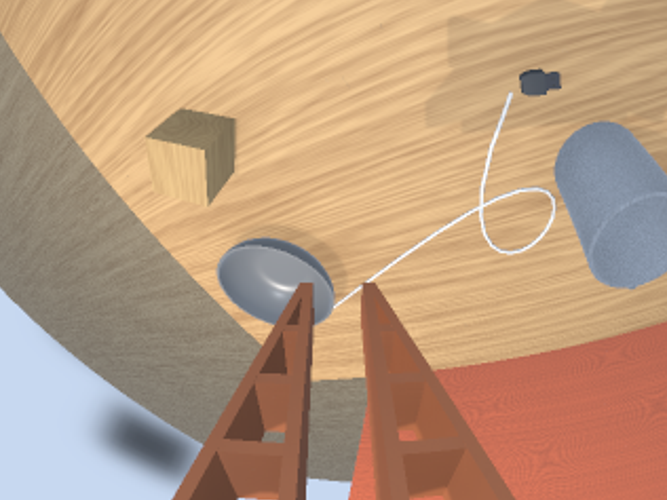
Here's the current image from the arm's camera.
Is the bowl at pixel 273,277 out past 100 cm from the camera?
nope
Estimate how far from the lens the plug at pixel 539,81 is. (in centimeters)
about 21.1 cm
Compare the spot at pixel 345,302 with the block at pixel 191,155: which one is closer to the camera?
the block at pixel 191,155
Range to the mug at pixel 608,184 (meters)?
about 0.185 m
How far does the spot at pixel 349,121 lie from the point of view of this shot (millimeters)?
about 278 mm
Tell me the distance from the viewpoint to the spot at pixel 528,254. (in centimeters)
about 32.7 cm
